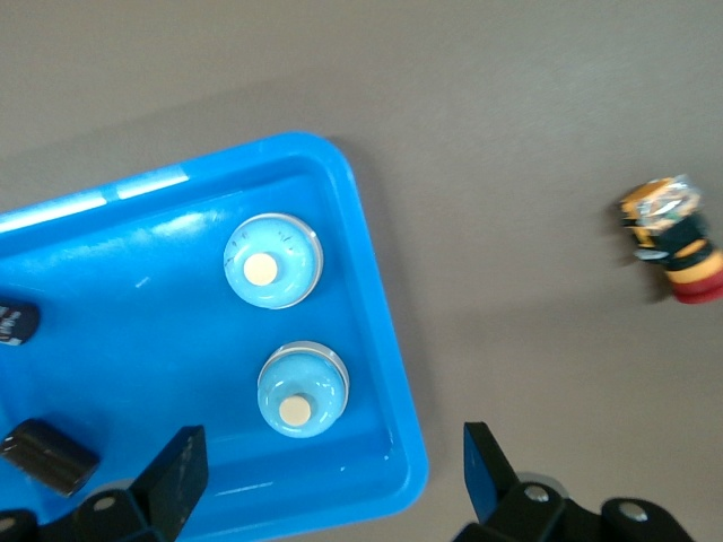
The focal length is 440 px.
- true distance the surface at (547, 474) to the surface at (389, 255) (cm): 20.2
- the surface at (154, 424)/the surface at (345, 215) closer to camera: surface at (345, 215)
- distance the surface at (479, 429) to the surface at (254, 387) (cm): 21.7
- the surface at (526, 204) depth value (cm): 28.9
